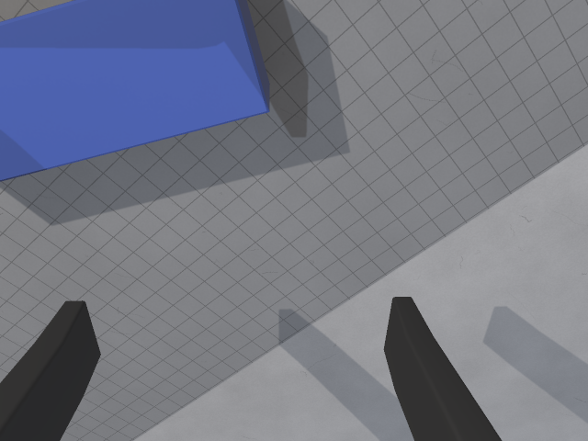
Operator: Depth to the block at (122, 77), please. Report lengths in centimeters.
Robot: Roughly 13.2 centimeters.
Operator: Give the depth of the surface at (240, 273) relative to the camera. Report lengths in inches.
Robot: 8.4 inches, roughly.
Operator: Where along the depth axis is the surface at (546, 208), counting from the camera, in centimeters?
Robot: That's 20.2 centimeters.
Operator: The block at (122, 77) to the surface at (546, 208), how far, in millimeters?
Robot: Best guess: 179 millimeters.
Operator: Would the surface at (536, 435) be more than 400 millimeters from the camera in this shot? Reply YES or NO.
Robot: NO
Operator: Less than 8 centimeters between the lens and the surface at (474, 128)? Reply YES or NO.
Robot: NO
